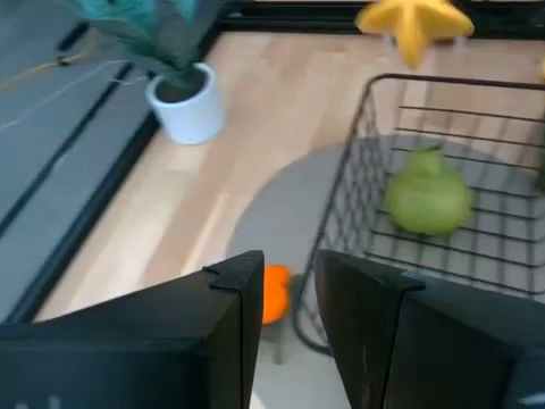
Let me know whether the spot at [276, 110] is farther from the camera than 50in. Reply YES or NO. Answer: NO.
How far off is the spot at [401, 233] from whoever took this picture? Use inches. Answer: That's 16.0in.
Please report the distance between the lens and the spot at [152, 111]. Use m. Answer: That's 0.564m.
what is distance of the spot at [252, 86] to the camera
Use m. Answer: The camera is 0.597m from the spot at [252, 86].
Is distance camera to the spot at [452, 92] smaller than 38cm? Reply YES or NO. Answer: NO.
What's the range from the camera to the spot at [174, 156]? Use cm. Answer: I'd estimate 52.8cm.
